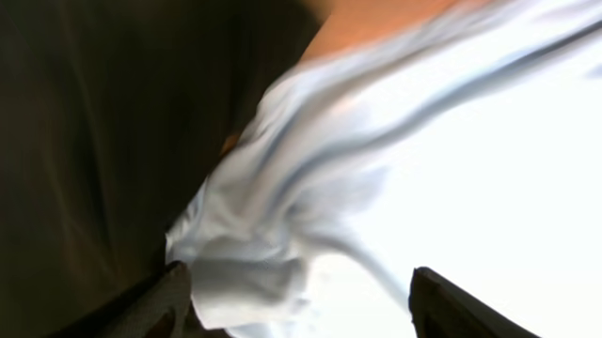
- the black garment near (136,76) left/right from fingers (inches): left by 4
- the black garment near (136,76) depth along approach from the jaw tips (inches): 5
- Up/down to aim the fingers at the black garment near (136,76) (camera frame): up
